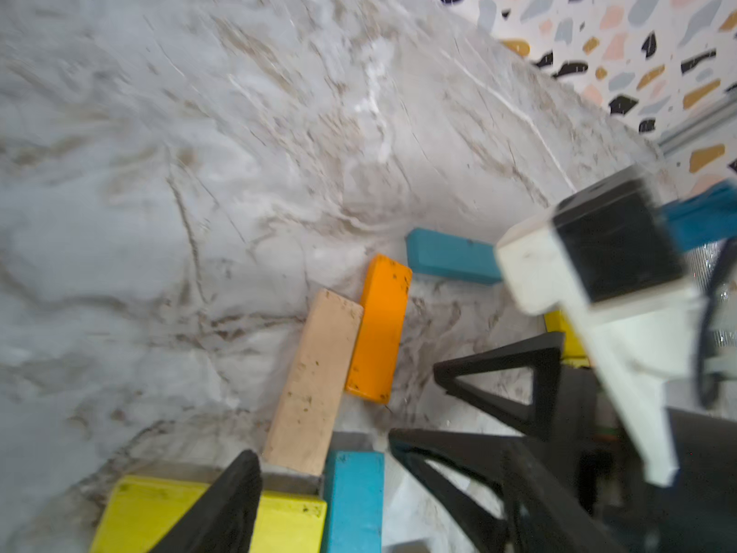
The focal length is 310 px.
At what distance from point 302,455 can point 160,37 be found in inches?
10.03

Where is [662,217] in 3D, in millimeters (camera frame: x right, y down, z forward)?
(82, -15, 87)

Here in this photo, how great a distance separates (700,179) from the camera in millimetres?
604

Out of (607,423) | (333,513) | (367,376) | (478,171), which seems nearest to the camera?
(607,423)

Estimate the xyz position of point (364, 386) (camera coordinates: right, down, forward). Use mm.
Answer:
(-2, 60, 179)

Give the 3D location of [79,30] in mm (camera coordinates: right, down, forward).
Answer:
(-166, -132, 184)

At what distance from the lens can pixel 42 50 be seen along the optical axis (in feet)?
0.56

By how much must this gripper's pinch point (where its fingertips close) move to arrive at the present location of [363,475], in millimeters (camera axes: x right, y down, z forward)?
(-3, 46, 69)

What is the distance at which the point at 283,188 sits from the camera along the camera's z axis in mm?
211

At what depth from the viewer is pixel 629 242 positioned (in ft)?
0.29

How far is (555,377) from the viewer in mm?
167

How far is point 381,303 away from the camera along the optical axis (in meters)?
0.20

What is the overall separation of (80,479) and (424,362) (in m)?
0.18

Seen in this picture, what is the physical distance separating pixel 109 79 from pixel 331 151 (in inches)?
5.30

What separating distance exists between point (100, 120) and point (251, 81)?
9.7cm

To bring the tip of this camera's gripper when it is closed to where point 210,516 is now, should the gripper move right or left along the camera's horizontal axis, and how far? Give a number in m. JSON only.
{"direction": "left", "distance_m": 0.036}

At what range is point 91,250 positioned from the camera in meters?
0.15

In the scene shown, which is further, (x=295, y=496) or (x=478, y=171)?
(x=478, y=171)

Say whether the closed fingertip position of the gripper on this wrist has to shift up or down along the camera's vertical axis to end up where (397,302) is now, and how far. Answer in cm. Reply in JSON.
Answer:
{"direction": "up", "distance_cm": 3.7}

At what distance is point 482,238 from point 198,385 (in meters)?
0.25

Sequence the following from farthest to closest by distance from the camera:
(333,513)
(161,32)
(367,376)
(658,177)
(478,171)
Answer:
(658,177) > (478,171) > (161,32) > (367,376) > (333,513)

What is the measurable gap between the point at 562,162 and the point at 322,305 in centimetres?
39.1

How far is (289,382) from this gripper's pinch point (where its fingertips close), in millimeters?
80

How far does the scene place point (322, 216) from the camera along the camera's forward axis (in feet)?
0.71

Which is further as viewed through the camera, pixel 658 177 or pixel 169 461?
pixel 658 177

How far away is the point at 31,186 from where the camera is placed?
5.91 inches

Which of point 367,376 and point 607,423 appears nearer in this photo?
point 607,423
